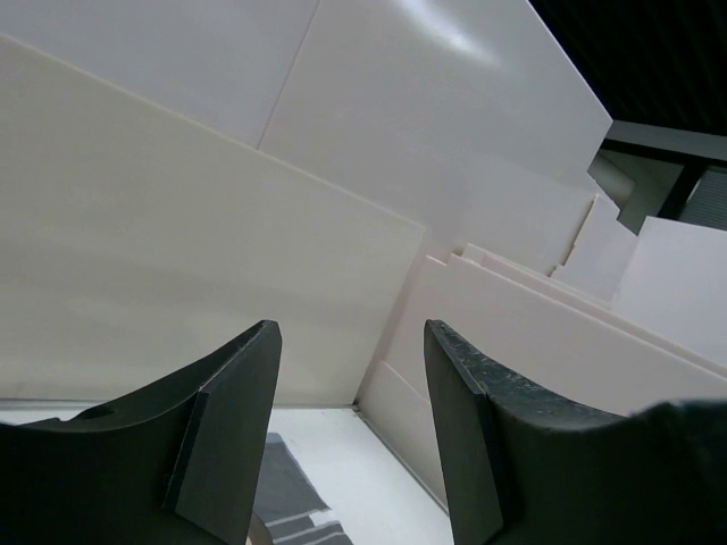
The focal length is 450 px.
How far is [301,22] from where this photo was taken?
81.8cm

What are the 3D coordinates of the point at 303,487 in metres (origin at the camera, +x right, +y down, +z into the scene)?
(-0.121, 0.403, 0.853)

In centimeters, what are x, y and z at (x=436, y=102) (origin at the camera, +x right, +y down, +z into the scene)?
(17.1, -43.1, 108.2)

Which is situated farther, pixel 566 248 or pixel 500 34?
pixel 566 248

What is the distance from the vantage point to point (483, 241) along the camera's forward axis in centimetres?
141.7

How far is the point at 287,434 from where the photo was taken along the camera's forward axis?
100.7cm

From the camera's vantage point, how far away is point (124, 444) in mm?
55

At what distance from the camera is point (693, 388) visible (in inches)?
30.09

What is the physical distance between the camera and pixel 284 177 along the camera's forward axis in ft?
2.962

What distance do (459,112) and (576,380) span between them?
70.5 centimetres

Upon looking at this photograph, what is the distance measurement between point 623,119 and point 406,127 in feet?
13.075

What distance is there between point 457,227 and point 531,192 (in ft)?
1.143

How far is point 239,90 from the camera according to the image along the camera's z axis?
0.799 m

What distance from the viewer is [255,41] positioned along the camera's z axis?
78.2cm

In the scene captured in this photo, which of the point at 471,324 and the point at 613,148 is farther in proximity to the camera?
the point at 613,148

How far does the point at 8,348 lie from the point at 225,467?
0.856 meters

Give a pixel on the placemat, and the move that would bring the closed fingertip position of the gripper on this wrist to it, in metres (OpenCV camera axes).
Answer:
(290, 504), offset (-0.132, 0.390, 0.645)

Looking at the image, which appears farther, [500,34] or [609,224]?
[609,224]
